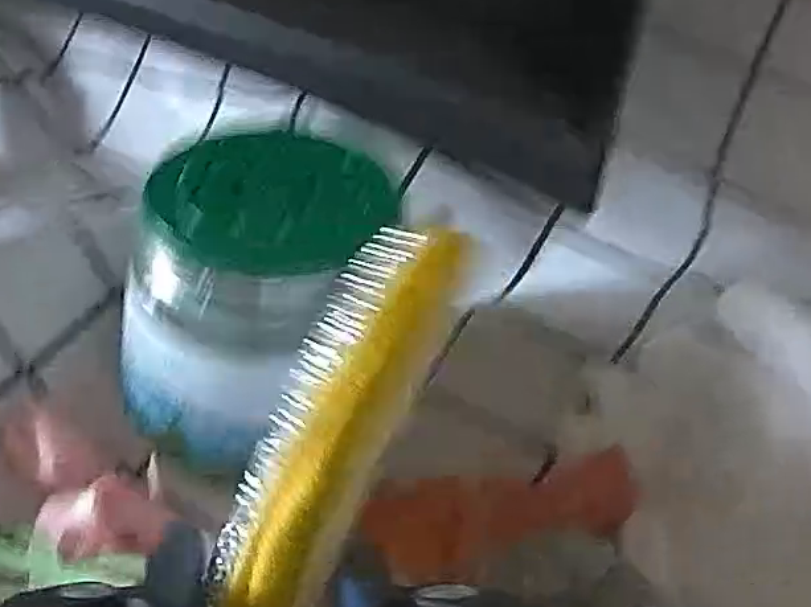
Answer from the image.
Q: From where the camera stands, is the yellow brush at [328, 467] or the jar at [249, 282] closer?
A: the yellow brush
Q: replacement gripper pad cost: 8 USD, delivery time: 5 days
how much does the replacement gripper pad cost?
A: 8 USD
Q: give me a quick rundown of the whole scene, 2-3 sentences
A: A yellow brush-like tool with a row of pale bristles sticks up from the bottom edge, in front of a clear container with a green top and white and blue lower down. Behind them are pale surfaces crossed by dark lines, like tiles, with a dark panel at the top. Blurry pink, green and orange-red items sit along the bottom.
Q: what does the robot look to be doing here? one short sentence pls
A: It seems to be holding or picking up a yellow brush-like tool.
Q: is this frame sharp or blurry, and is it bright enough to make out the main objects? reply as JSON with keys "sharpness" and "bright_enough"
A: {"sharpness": "blurry", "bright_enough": true}
